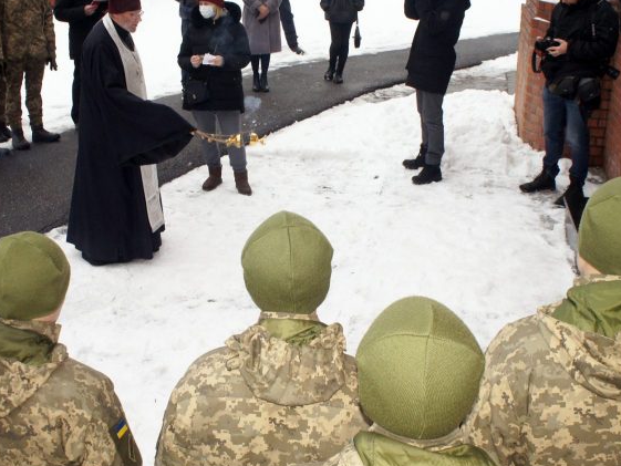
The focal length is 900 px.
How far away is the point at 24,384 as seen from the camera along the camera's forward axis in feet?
7.79

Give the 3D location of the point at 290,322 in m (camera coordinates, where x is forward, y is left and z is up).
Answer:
(2.29, 0.05, -0.23)

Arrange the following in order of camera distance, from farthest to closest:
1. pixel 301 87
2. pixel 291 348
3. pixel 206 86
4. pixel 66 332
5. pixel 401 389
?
1. pixel 301 87
2. pixel 206 86
3. pixel 66 332
4. pixel 291 348
5. pixel 401 389

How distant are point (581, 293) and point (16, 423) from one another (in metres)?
1.54

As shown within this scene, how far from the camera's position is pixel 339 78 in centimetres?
1111

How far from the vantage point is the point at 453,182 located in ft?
24.9

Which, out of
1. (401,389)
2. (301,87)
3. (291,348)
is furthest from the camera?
(301,87)

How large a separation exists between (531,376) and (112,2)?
4169mm

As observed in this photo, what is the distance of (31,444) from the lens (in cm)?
241

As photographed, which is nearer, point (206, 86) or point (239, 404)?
point (239, 404)

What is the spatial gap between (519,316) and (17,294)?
3.51 metres

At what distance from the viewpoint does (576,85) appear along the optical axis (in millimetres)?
6625

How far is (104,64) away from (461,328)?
4.43 meters

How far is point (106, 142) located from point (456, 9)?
3.17m

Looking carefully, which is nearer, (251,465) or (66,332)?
(251,465)

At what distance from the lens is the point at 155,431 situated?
4.24 m

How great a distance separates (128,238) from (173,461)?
3.72 m

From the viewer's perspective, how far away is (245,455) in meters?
2.32

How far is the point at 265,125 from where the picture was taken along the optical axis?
9.29 m

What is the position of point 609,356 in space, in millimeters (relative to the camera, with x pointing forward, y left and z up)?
(2259, -741, -308)

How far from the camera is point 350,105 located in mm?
10172

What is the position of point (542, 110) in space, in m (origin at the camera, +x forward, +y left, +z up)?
(7.87, -2.02, 1.07)
